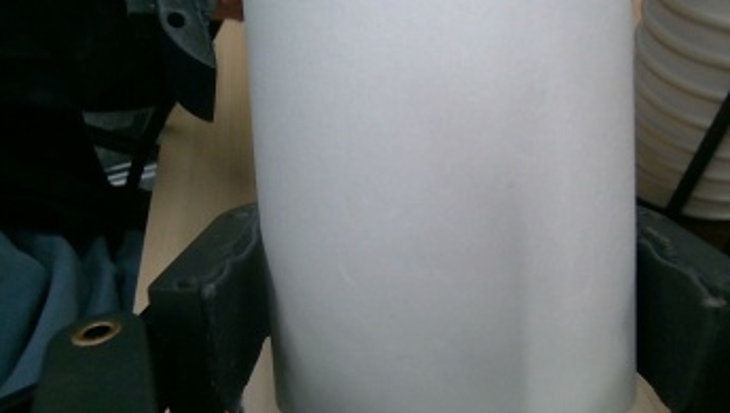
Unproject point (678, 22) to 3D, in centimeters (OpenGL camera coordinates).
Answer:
(12.0, 7.1, -16.7)

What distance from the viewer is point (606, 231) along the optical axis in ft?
0.219

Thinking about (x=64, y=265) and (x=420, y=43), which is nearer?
(x=420, y=43)

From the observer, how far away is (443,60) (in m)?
0.060

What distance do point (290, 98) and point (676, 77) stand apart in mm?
180

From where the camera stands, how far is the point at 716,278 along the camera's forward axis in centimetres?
6.2

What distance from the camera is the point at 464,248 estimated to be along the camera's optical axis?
62mm

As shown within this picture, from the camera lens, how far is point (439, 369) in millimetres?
63

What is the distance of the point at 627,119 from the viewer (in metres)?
0.069

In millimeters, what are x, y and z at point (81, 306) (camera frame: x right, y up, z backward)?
(-156, -55, -265)

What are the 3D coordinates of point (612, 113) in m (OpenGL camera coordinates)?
(0.037, 0.014, -0.066)

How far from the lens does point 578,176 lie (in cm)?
6.4

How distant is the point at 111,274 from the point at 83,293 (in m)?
0.020

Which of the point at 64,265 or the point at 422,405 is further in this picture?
the point at 64,265

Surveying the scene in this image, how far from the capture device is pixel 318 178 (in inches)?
2.64

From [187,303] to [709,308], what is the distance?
0.238 ft

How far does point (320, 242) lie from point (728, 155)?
7.76 inches

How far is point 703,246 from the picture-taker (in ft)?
0.235

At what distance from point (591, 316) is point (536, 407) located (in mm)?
16

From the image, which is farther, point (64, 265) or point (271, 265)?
point (64, 265)

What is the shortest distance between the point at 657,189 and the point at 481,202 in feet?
0.662
